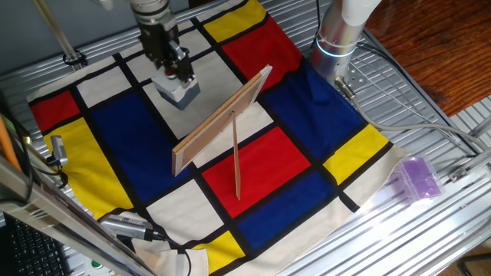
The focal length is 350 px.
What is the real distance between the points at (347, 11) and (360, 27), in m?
0.10
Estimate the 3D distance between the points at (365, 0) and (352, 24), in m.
0.08
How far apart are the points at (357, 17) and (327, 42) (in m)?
0.13
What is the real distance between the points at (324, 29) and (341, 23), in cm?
7.0
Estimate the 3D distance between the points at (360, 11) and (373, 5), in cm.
3.5
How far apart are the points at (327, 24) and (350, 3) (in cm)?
12.5
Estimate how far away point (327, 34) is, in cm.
102.6
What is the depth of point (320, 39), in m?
1.07
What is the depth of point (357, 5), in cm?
89.6
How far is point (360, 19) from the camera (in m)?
0.95
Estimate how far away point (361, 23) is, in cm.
97.4
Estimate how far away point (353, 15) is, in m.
0.93
